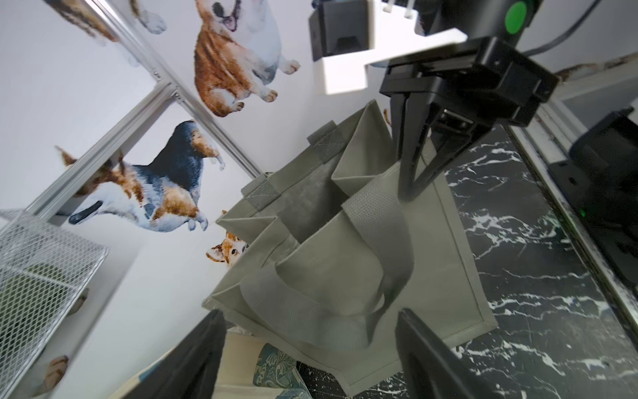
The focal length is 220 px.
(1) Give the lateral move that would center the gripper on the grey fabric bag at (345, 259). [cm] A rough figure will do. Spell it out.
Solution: Right: three centimetres
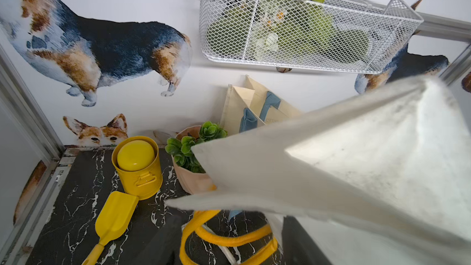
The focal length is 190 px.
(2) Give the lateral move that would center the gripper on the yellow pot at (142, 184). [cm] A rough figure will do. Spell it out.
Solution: Left: twenty centimetres
